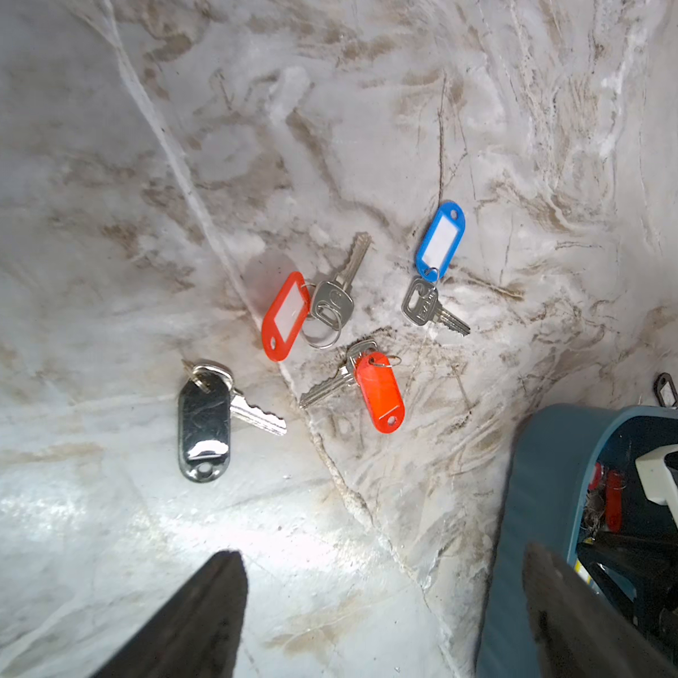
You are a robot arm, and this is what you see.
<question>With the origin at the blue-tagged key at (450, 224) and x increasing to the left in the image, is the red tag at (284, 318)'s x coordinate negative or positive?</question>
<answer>positive</answer>
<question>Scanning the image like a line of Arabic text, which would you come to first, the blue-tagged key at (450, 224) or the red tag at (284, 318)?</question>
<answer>the blue-tagged key</answer>
